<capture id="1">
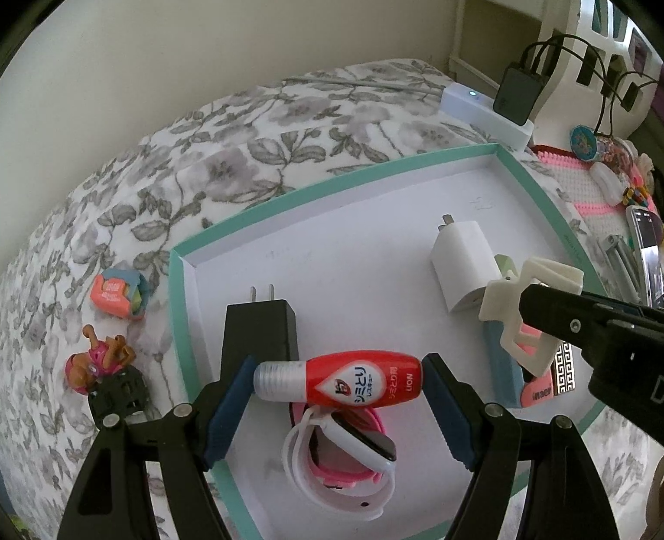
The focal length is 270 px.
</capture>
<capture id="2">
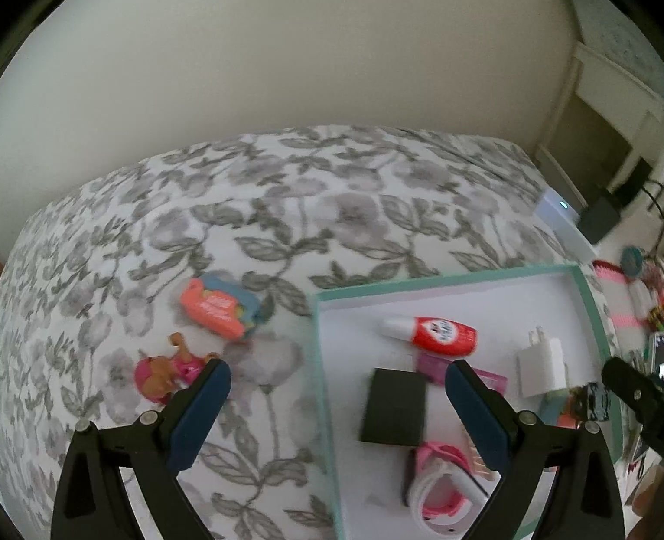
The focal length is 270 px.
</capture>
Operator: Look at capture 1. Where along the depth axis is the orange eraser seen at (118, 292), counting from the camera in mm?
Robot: 170 mm
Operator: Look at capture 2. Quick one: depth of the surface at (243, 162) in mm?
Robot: 328 mm
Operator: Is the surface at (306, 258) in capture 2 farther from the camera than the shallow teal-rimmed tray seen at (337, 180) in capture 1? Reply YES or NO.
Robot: YES
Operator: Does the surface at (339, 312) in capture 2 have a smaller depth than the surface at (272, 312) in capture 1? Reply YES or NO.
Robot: NO
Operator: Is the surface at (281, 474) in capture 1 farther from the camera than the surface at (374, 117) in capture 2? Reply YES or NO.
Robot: NO
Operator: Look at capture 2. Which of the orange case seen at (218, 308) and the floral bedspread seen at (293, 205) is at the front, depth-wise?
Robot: the orange case
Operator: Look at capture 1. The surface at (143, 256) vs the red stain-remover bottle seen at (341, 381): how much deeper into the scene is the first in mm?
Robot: 102 mm
